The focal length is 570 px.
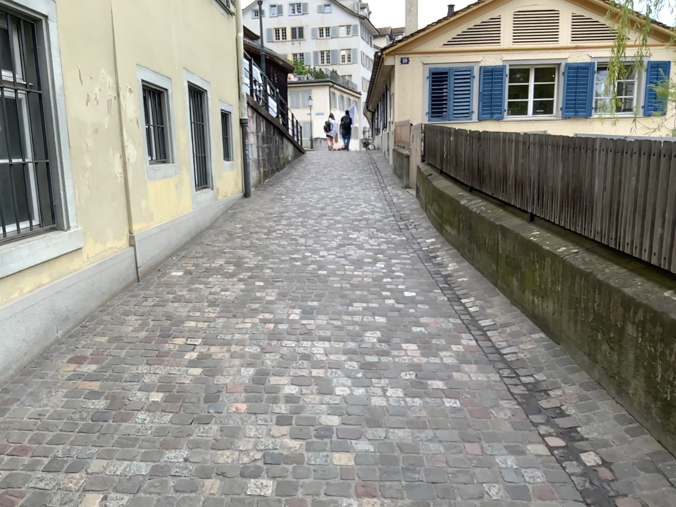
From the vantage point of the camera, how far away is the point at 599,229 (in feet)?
10.5

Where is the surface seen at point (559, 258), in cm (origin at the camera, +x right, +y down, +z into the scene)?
(138, 3, 346)

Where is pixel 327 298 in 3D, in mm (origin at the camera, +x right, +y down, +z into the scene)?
(-39, 356, 4531)

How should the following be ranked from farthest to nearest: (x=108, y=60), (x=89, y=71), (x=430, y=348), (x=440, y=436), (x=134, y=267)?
(x=134, y=267), (x=108, y=60), (x=89, y=71), (x=430, y=348), (x=440, y=436)

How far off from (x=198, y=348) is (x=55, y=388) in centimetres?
83

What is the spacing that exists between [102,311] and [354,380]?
2.07m

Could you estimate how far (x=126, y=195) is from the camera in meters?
4.92

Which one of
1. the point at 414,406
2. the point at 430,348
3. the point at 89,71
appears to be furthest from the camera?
the point at 89,71

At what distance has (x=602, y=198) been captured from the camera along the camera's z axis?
10.3ft

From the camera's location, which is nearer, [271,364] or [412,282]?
[271,364]

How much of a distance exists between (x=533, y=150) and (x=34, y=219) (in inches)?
135

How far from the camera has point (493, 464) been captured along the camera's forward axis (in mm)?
2420

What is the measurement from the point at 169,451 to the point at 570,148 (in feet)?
9.27

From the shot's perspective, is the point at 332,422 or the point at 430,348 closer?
the point at 332,422

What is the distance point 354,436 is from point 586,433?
1.07m

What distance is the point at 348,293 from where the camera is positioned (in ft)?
15.3

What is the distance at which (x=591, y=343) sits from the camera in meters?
3.07

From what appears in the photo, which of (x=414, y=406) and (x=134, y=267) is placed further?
(x=134, y=267)

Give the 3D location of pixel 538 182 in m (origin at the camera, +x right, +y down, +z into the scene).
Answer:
(1.45, -0.50, 4.00)

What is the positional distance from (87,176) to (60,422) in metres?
2.07

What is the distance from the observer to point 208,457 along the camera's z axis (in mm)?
2432

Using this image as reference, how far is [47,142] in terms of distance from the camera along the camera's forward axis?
381 centimetres

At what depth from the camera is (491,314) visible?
4156mm
